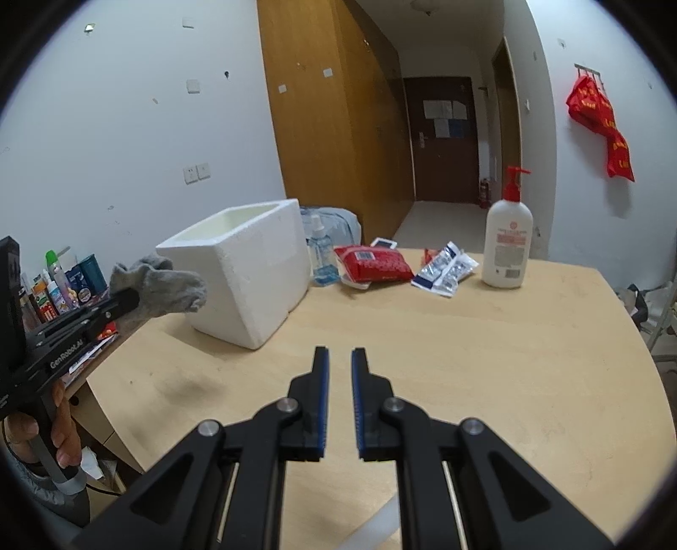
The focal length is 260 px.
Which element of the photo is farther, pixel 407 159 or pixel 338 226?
pixel 407 159

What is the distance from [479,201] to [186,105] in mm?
3746

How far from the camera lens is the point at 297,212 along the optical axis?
38.9cm

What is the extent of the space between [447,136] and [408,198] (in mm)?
1257

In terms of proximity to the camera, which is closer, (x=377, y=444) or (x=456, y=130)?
(x=377, y=444)

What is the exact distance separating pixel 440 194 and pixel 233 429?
423.0 cm

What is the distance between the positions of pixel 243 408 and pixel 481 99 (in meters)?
4.273

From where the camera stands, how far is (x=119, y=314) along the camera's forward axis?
0.524ft

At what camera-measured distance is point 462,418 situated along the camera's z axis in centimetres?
20.8

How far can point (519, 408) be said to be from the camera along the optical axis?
196 mm

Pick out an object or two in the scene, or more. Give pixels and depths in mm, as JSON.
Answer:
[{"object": "red packet", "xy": [375, 262], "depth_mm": 412}, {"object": "cloth", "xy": [165, 288], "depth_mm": 193}, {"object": "blue spray bottle", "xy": [322, 258], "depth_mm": 449}, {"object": "blue-white sachet pack", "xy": [444, 271], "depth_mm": 413}, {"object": "white pump bottle", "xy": [508, 241], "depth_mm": 333}, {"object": "foam box", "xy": [250, 271], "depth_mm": 310}]

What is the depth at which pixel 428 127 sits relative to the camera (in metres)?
3.185

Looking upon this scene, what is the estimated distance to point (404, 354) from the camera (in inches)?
11.76

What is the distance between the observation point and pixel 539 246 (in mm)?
1353

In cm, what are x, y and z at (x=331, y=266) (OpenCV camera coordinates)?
(-1.4, -3.7, 45.9)

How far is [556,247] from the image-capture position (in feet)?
3.809

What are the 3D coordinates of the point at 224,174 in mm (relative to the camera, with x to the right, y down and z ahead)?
(-673, -664, 1307)

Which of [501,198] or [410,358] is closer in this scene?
[410,358]
